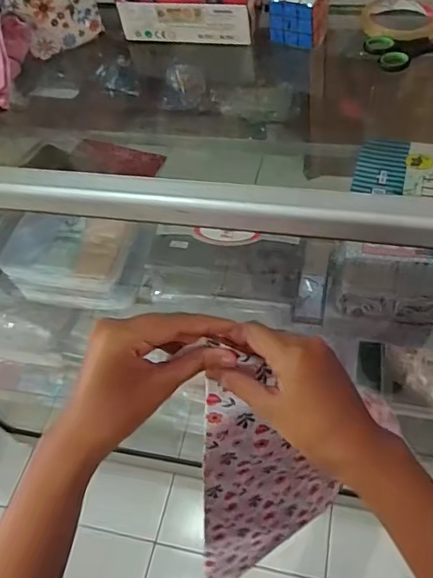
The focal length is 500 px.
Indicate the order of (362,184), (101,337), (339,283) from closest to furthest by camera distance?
(101,337) < (339,283) < (362,184)

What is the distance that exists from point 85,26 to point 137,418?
1.645ft

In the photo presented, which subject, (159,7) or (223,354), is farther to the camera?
(159,7)

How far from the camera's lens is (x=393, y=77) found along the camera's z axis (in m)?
1.397

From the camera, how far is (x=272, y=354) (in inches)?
13.43

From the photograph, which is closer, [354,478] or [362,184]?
[354,478]

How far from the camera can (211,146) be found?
78.03 inches

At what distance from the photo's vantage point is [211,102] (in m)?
1.823

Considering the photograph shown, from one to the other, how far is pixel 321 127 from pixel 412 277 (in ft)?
4.305

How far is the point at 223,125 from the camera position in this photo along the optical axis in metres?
1.850

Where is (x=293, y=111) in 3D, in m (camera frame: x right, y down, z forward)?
(0.277, -0.637, 1.700)

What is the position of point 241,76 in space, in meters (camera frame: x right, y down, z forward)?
(0.093, -0.761, 1.694)

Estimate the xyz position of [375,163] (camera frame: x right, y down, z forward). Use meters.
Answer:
(0.243, -0.193, 0.726)

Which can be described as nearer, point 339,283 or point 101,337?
point 101,337

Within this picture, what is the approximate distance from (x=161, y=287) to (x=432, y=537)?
1.266 feet

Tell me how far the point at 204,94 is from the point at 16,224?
1326mm

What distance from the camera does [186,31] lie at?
582 millimetres

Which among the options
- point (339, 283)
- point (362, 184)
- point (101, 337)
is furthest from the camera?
point (362, 184)

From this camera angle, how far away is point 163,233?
1.902 feet

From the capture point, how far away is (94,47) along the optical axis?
183.2 cm

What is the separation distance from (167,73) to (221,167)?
43.4 centimetres

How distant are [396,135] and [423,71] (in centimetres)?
22.0

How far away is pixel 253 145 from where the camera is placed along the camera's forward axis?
191.6 cm
